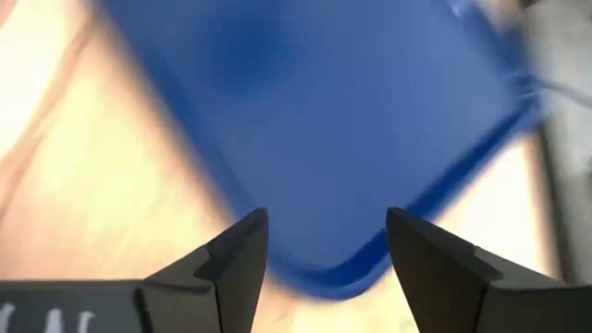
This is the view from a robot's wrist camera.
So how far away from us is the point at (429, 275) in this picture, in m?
The depth is 0.077 m.

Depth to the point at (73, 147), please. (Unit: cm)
The camera is 18.6 cm from the point at (73, 147).

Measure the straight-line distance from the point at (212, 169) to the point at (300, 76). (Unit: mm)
That's roughly 117 mm.

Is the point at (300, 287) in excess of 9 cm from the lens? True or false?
true

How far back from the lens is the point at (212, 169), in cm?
Close to 21.3 cm.

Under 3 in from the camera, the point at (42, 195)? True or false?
false

